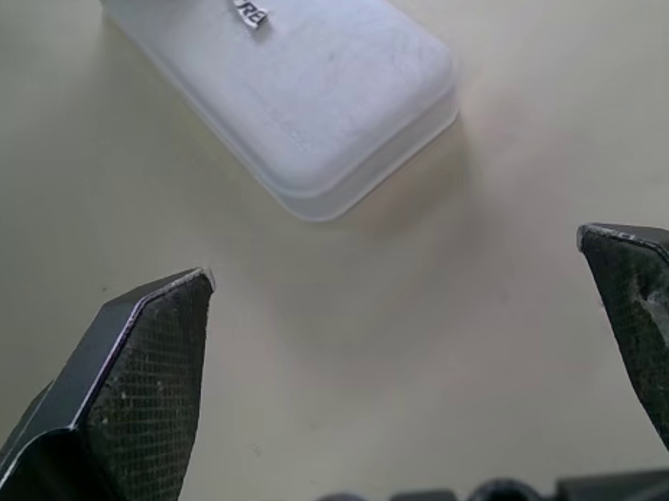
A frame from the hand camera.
1. I'd like to know which is nearer the camera: the spot at (200, 324) or the spot at (220, 249). Use a full sentence.
Between the spot at (200, 324) and the spot at (220, 249), the one that comes first in depth is the spot at (200, 324).
2. Does the spot at (252, 230) fall at a range of less than 0.3 m from the camera? (Y/N)
Y
3. What's the distance from my viewpoint to the spot at (75, 39)? [metres] Use a full sentence.
As far as I can tell, the spot at (75, 39) is 0.296 m from the camera.
4. For this image, determine the depth of the spot at (223, 182). [metres] Use a full sentence.
The camera sees the spot at (223, 182) at a depth of 0.241 m.
5. what's the real distance the spot at (223, 182) to the spot at (200, 324)
[metres] Use a full sentence.
The distance separating the spot at (223, 182) and the spot at (200, 324) is roughly 0.149 m.
6. Please estimate how far the spot at (389, 78) lies from the spot at (252, 230). [metres] Use a full sentence.
The 3D distance between the spot at (389, 78) and the spot at (252, 230) comes to 0.080 m.
